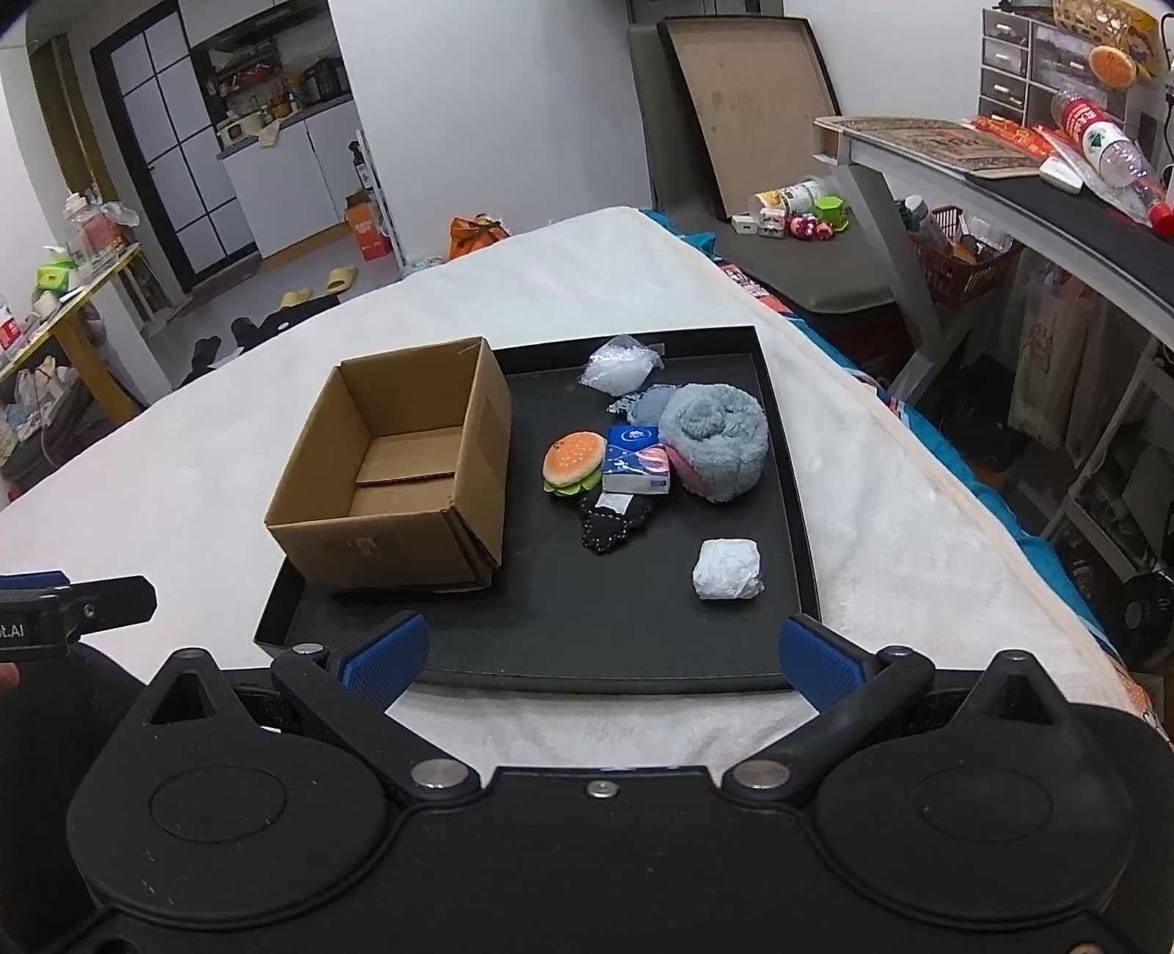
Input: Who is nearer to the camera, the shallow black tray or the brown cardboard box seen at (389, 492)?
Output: shallow black tray
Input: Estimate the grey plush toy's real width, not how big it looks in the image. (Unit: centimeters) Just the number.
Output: 7.4
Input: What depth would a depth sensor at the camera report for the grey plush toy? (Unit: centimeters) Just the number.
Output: 37.8
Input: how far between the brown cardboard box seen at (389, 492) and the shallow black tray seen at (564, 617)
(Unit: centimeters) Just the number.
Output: 19.8
